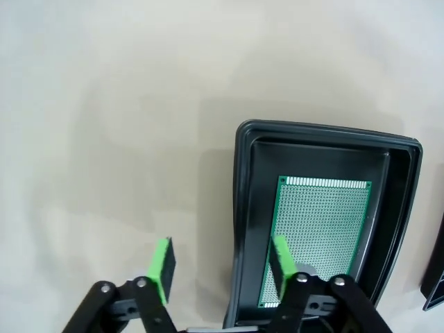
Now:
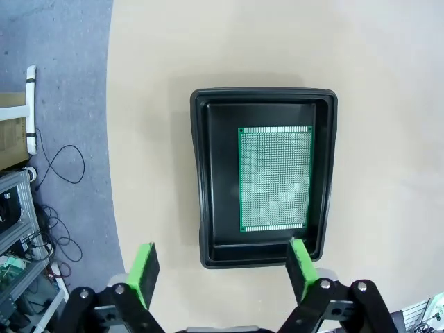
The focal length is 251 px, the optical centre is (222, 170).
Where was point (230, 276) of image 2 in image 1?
out of view
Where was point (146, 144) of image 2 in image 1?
out of view
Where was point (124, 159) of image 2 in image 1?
out of view
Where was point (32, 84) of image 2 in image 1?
out of view
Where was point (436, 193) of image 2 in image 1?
hidden
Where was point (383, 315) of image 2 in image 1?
on the gripper
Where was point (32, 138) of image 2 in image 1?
out of view
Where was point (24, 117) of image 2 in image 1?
out of view
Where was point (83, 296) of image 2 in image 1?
on the gripper
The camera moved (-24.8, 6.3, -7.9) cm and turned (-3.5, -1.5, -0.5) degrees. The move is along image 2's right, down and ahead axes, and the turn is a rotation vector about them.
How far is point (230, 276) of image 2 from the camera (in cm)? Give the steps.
Match in image 1: out of view, so can't triangulate
Estimated depth ≈ 30.2 cm
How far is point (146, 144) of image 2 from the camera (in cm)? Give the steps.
Match in image 1: out of view, so can't triangulate
Estimated depth ≈ 25.4 cm
